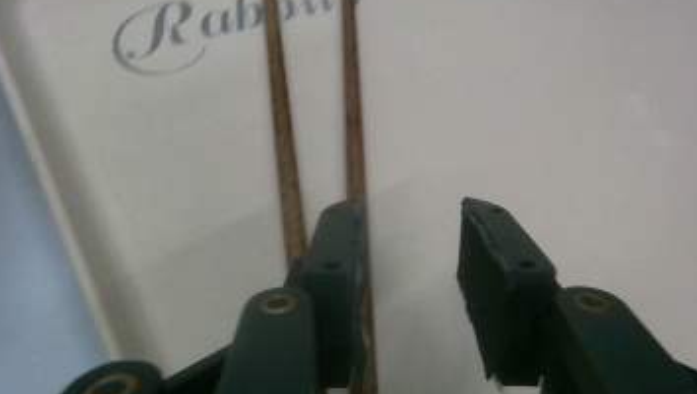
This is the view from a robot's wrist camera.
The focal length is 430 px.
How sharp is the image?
Slightly blurry and grainy
Give me the depth of the spot at pixel (217, 217). Measure in cm.
Around 12.7 cm
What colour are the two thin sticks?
The two thin sticks are brown.
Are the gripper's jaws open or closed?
Open
